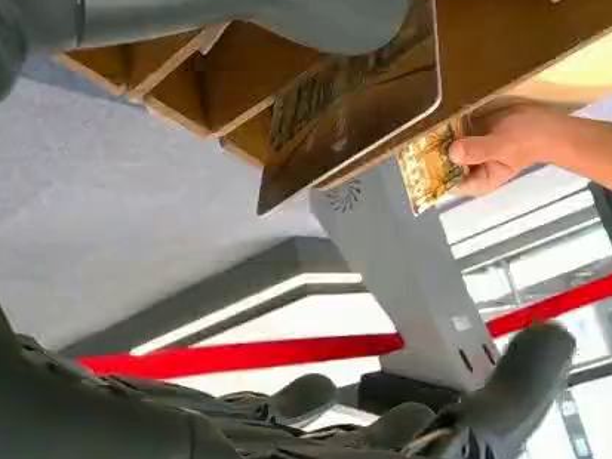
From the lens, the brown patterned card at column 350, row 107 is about 0.156 metres away.
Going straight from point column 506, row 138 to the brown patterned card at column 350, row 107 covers 0.372 metres.
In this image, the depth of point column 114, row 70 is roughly 0.186 metres.
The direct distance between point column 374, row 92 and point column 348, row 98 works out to 0.009 metres.
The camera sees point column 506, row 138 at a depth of 0.494 metres.
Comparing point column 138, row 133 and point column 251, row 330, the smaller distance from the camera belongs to point column 138, row 133.
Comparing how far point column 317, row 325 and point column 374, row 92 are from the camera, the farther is point column 317, row 325.
